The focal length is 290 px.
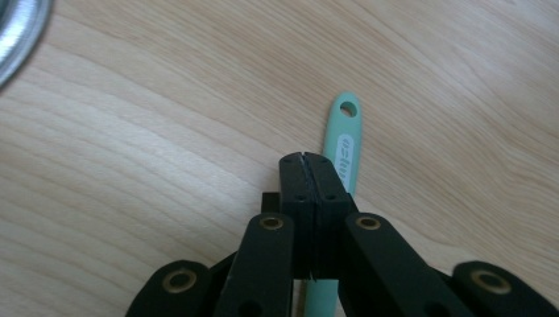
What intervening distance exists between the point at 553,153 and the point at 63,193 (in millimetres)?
223

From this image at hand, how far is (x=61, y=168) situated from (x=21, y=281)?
0.04 m

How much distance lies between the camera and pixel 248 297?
48mm

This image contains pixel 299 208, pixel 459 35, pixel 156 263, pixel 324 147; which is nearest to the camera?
pixel 299 208

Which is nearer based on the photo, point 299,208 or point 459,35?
point 299,208

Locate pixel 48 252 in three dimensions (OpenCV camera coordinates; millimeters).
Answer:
(-77, 32, 95)

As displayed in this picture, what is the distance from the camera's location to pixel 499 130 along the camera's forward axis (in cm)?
14.4

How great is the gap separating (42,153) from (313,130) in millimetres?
102

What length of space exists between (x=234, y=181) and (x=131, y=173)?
0.124ft

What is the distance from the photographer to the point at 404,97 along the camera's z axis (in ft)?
0.45

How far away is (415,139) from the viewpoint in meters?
0.13

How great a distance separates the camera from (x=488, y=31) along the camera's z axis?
0.16 meters

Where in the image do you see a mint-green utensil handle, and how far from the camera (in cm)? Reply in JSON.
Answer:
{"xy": [343, 148], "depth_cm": 12.0}

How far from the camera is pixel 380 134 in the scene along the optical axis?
130mm

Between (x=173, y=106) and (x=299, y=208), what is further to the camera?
(x=173, y=106)

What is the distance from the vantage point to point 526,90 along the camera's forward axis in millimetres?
154

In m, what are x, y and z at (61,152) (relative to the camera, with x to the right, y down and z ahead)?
(-0.079, -0.002, 0.103)

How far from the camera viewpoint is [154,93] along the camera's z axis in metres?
0.12
